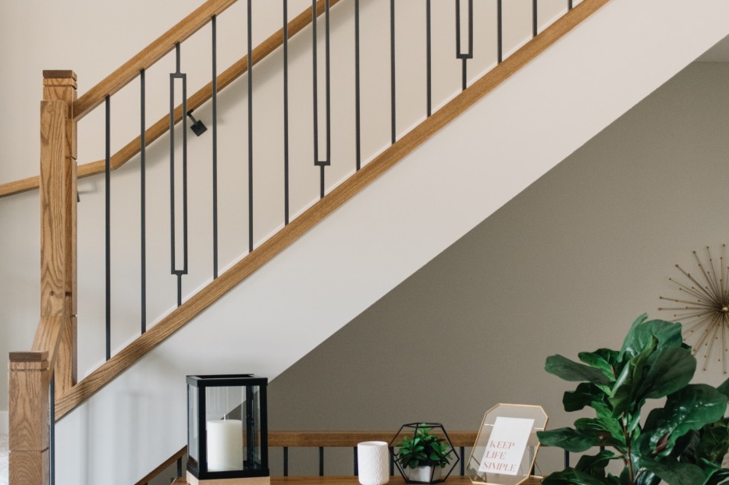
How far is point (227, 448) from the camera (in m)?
2.912
